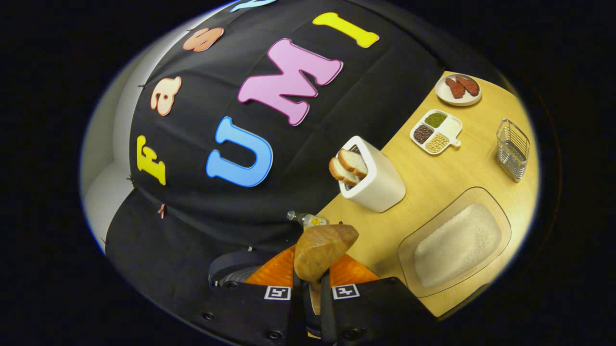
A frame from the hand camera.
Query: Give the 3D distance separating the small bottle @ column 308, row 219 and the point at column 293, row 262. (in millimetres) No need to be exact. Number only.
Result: 506
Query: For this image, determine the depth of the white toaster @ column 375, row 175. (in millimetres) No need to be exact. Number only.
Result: 329
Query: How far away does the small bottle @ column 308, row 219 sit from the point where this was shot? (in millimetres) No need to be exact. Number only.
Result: 589
